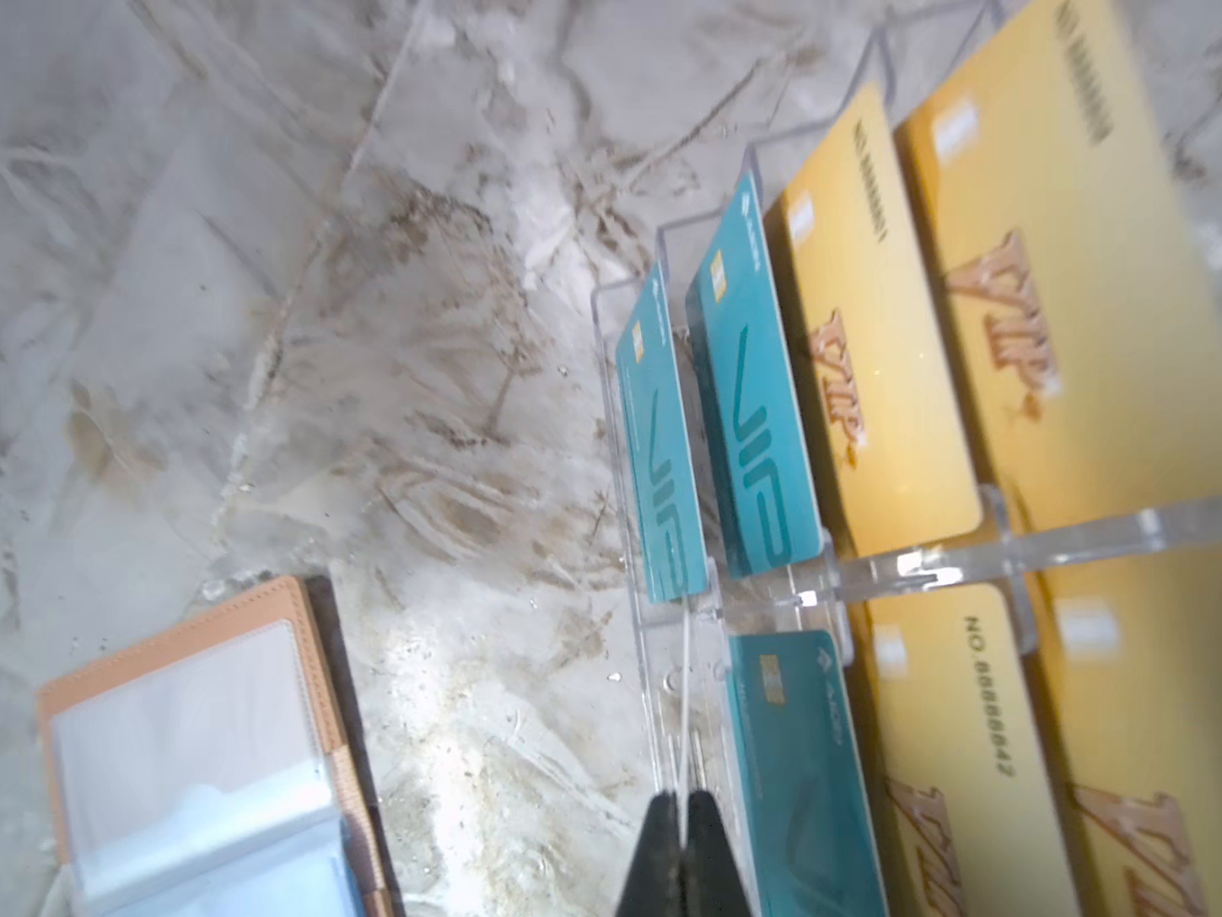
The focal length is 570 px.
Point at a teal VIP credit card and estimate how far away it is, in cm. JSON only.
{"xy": [736, 331], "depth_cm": 14.4}
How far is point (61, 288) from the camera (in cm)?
23.4
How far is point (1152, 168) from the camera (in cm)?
8.4
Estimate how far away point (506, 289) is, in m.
0.216
